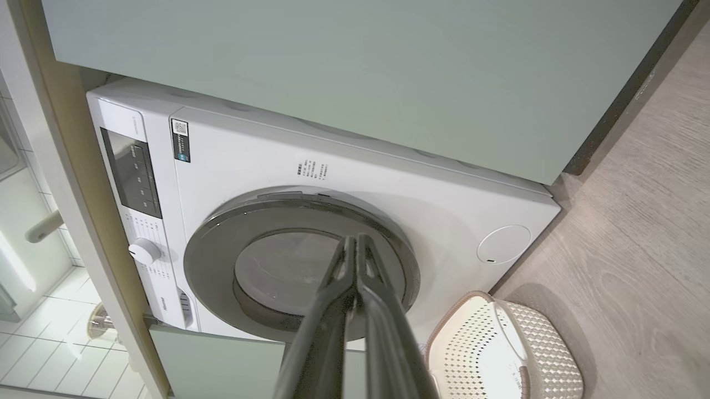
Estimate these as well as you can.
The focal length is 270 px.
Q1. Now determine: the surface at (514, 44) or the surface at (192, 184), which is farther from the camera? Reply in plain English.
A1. Depth comparison of the surface at (514, 44) and the surface at (192, 184): the farther is the surface at (192, 184).

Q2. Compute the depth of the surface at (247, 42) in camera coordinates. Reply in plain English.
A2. The surface at (247, 42) appears at a camera distance of 33.6 centimeters.

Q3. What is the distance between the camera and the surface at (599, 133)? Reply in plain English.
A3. In this image, the depth of the surface at (599, 133) is roughly 46.2 centimeters.

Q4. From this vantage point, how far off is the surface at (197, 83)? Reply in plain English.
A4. In this image, the depth of the surface at (197, 83) is roughly 36.6 centimeters.

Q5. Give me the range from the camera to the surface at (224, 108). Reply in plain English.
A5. The surface at (224, 108) sits 41.9 centimeters from the camera.

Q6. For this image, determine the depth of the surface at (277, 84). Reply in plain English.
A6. The camera is separated from the surface at (277, 84) by 36.4 centimeters.

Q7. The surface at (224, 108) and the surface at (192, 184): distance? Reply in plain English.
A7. The Euclidean distance from the surface at (224, 108) to the surface at (192, 184) measures 14.1 centimeters.

